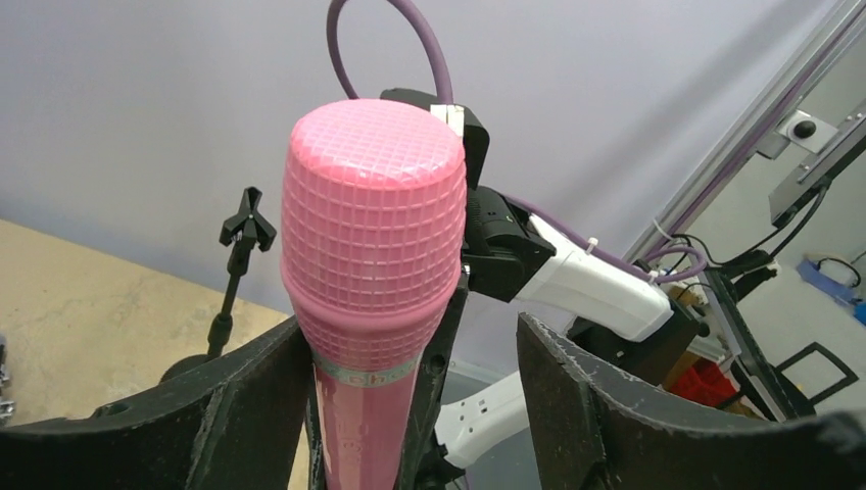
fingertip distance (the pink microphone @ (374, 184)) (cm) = 8
